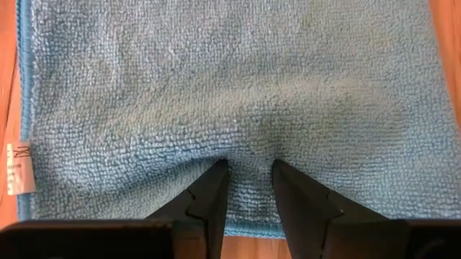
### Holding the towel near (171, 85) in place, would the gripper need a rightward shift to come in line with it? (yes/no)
no

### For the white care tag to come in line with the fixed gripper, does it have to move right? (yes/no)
yes

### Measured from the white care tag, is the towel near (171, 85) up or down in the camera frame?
up

